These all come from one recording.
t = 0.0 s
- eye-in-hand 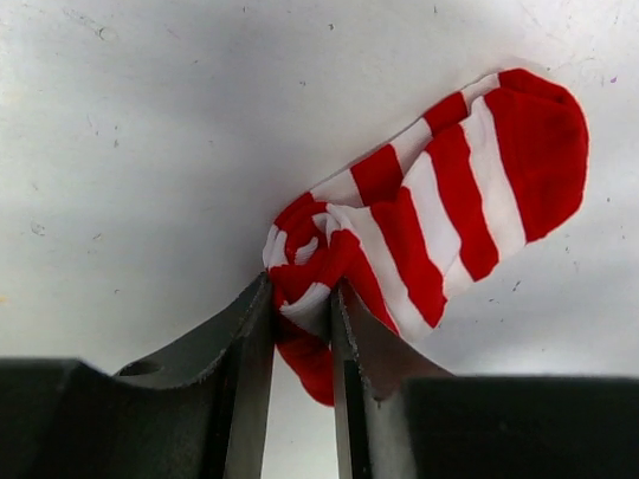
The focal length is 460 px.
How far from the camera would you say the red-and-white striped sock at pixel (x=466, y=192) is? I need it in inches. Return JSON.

{"estimate_in": 6.5}

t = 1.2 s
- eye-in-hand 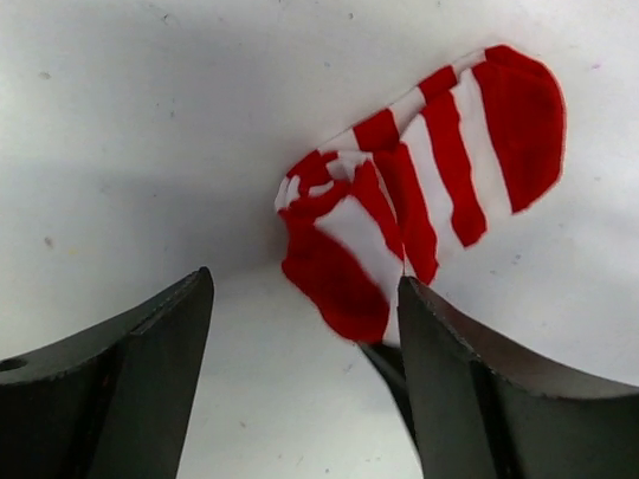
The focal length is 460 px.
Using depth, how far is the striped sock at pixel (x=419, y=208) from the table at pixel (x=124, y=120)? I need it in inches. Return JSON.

{"estimate_in": 4.4}

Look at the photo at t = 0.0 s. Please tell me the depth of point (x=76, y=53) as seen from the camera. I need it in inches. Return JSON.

{"estimate_in": 4.2}

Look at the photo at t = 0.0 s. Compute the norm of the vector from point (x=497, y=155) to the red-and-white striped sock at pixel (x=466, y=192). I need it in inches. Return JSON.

{"estimate_in": 0.7}

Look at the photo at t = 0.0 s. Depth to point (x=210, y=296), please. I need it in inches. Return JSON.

{"estimate_in": 6.2}

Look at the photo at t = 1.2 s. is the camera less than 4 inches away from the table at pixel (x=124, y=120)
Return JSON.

{"estimate": false}

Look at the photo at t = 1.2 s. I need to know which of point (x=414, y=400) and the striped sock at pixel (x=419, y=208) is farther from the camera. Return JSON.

{"estimate": "striped sock at pixel (x=419, y=208)"}

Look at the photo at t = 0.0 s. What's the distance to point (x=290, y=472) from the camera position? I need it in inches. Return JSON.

{"estimate_in": 9.2}

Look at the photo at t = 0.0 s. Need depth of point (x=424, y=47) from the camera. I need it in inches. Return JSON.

{"estimate_in": 5.7}

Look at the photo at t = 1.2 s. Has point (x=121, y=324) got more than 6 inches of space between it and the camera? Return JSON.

{"estimate": false}

